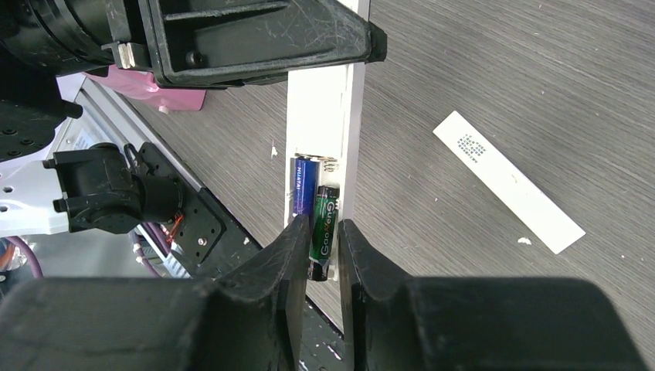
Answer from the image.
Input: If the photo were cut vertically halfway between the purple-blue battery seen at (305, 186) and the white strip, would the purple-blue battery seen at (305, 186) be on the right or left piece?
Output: Left.
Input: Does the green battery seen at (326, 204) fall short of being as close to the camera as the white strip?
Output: No.
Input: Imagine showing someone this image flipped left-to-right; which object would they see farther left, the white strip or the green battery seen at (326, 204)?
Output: The white strip.
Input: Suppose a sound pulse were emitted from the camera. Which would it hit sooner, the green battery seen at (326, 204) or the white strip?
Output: The green battery.
